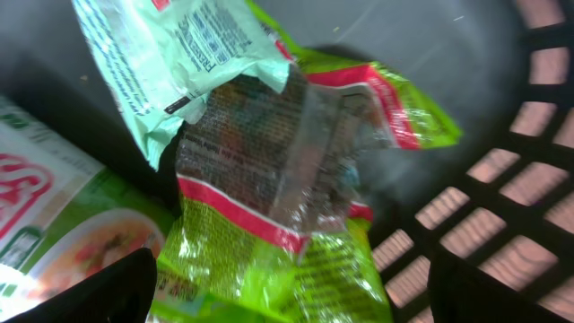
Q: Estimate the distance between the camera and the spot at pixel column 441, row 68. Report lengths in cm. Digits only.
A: 15.8
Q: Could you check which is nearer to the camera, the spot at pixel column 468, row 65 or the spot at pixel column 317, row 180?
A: spot at pixel column 317, row 180
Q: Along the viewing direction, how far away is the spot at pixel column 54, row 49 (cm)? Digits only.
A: 14.7
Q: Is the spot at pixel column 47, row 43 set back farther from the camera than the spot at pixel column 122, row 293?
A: Yep
